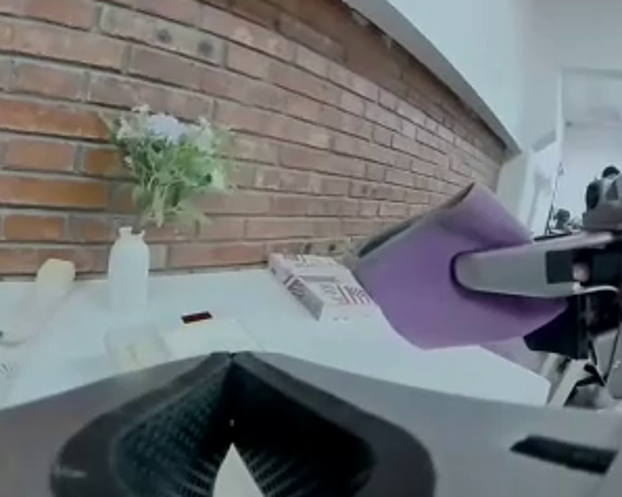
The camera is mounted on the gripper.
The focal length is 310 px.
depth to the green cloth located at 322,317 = not in the image
